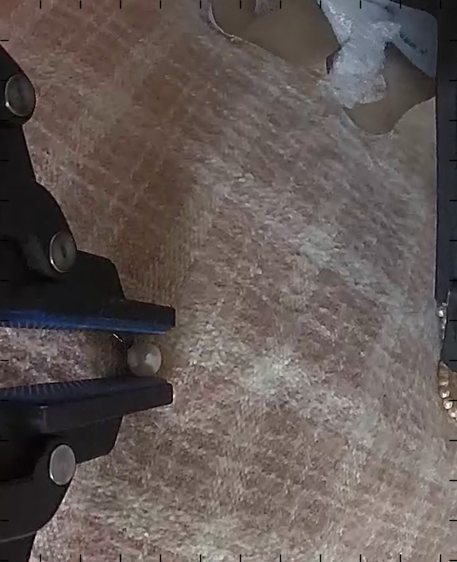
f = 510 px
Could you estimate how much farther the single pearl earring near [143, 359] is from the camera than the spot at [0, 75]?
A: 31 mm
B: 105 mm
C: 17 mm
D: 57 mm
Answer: D
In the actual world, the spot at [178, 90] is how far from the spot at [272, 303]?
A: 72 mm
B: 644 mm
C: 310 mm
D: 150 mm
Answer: A
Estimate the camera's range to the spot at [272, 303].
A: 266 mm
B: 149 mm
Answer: B
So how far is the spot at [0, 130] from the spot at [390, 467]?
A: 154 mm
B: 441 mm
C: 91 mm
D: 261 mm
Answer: A
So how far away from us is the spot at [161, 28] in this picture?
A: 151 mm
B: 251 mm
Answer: A
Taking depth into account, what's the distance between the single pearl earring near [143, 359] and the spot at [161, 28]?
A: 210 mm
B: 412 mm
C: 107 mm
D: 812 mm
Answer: C
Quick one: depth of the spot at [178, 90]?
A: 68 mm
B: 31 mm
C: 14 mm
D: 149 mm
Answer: D
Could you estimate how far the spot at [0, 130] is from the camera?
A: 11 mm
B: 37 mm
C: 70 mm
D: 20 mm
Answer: C
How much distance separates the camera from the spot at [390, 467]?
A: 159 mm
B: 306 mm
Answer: A
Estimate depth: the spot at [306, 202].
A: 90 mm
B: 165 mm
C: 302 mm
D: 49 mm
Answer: B
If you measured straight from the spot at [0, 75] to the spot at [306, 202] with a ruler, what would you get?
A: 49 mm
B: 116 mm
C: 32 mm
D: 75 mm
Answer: B
